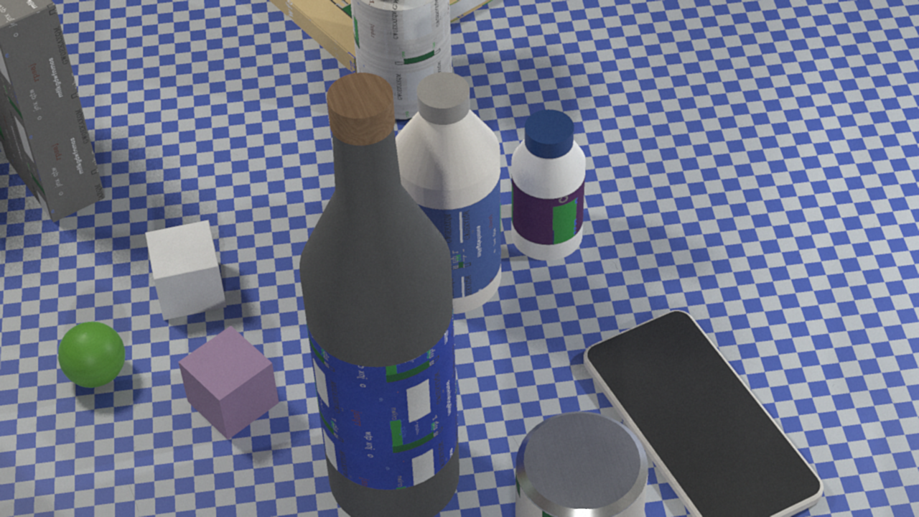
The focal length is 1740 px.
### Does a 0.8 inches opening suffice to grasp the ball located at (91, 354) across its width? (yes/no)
No

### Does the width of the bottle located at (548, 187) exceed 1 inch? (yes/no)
Yes

